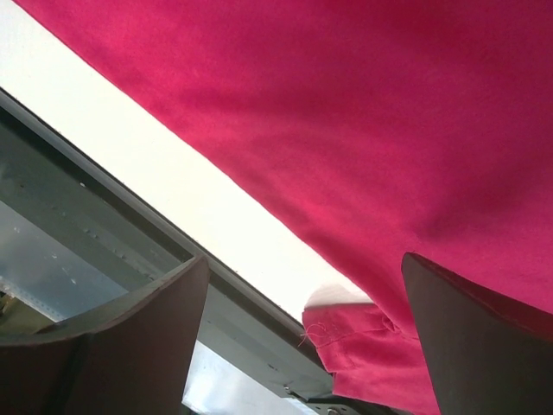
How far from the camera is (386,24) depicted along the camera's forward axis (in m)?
0.102

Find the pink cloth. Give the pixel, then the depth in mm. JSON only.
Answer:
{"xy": [346, 104], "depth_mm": 125}

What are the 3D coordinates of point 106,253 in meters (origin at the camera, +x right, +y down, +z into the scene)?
(-0.160, 0.039, 0.312)

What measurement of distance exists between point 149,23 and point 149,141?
0.065m

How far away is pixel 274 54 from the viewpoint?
12.3cm

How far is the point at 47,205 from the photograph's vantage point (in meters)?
0.289

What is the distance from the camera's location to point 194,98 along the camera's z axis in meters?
0.150

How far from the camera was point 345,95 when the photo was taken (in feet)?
0.404

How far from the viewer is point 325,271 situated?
20.6cm

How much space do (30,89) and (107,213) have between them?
9.8cm

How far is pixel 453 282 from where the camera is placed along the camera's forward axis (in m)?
0.103

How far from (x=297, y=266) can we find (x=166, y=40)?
0.143 meters

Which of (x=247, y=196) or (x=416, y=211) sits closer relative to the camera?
(x=416, y=211)

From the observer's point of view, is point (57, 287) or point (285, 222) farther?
point (57, 287)

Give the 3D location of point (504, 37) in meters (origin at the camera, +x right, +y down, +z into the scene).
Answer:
(0.063, -0.049, 0.093)

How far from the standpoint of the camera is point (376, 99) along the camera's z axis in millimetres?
120

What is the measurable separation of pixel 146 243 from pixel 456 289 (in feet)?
0.761

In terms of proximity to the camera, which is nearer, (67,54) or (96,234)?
(67,54)
